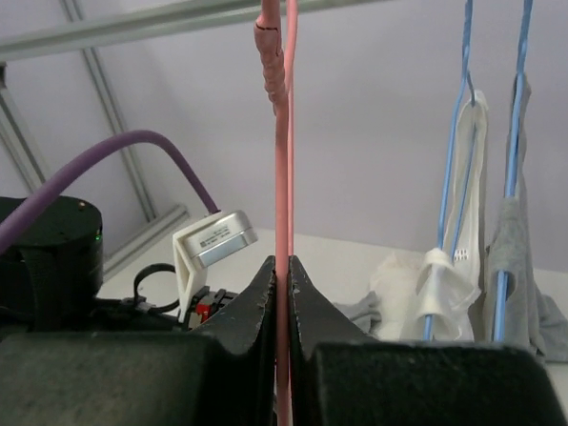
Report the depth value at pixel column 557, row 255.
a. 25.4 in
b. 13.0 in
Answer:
a. 25.4 in
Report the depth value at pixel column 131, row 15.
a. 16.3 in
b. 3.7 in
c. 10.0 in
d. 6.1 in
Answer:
a. 16.3 in
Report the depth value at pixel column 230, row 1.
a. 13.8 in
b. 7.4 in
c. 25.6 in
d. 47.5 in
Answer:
a. 13.8 in
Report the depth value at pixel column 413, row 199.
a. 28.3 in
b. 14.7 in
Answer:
a. 28.3 in
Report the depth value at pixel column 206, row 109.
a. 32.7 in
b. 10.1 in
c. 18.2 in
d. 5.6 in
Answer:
a. 32.7 in
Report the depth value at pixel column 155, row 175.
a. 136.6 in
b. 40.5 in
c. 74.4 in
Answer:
b. 40.5 in
